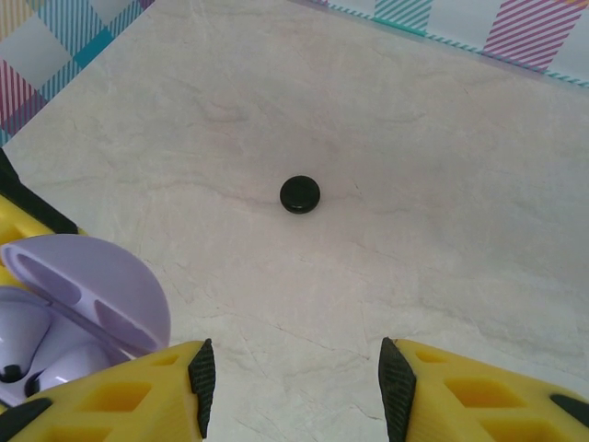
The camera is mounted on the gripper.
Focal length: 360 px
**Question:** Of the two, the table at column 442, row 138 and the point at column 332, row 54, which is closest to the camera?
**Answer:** table at column 442, row 138

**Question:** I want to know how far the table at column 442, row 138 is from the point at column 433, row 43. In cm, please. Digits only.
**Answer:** 18.0

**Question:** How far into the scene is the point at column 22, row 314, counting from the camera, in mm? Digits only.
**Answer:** 84

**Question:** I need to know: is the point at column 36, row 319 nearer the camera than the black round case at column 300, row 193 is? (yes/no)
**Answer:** yes

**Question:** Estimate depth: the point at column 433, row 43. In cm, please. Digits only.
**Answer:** 53.9

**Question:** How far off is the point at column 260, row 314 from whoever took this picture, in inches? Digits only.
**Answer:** 15.8

